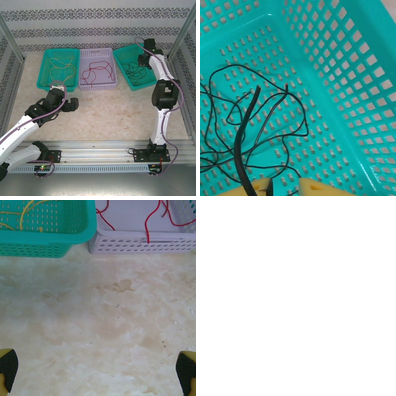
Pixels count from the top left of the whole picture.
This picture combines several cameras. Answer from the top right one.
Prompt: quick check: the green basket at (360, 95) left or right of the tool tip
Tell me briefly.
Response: Right, I think.

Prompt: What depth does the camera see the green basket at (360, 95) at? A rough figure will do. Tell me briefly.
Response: Around 17 centimetres.

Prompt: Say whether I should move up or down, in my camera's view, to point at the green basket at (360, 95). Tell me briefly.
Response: Up, in its own frame.

